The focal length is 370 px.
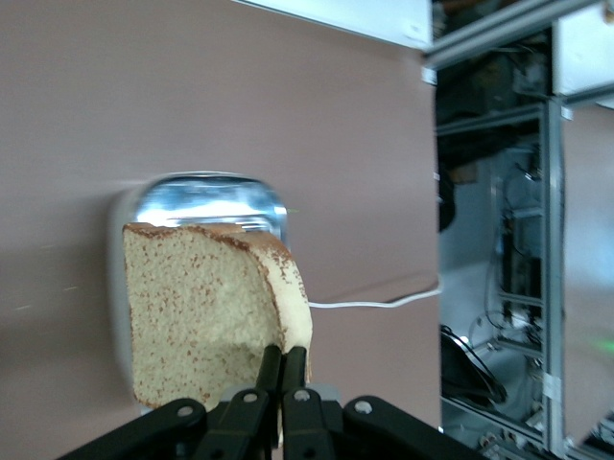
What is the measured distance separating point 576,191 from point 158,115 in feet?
4.196

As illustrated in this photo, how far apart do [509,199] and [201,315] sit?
7.657 feet

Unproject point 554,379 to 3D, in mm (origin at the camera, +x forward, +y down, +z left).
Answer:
(1204, 484, -805)

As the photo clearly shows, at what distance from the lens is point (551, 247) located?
3.876 ft

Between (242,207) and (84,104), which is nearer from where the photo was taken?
(242,207)

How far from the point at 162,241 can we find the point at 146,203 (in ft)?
0.390

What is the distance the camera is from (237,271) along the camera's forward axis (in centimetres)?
17.2

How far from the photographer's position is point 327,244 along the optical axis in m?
0.636

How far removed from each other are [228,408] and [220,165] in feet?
1.479

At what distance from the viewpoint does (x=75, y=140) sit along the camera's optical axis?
428 mm

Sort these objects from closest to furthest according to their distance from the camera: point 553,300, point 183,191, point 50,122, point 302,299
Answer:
1. point 302,299
2. point 183,191
3. point 50,122
4. point 553,300

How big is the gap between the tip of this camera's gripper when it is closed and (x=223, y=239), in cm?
6.6

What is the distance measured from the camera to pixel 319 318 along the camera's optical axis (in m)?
0.632

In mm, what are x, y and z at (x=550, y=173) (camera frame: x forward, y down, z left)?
(1157, -181, -758)

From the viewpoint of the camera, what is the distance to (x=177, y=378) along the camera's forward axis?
203mm

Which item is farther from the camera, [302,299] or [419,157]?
[419,157]

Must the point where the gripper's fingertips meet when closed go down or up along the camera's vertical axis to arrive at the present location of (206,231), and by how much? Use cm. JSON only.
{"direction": "up", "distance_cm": 6.0}

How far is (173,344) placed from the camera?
20.5 cm

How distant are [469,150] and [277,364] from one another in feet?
5.082

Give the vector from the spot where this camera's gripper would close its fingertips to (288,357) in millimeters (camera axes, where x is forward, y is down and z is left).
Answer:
(-17, -10, -2)

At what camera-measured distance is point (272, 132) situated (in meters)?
0.571

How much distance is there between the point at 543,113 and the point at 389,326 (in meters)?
0.929

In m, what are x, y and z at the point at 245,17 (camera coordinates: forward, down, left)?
(0.540, -0.314, 0.094)

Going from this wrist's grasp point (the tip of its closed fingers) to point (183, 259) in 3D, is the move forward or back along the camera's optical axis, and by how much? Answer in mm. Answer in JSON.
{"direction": "forward", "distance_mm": 34}

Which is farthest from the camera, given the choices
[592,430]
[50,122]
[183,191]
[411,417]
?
[592,430]

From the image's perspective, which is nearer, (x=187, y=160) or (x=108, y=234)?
(x=108, y=234)

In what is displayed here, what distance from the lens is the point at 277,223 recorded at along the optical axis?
1.244ft
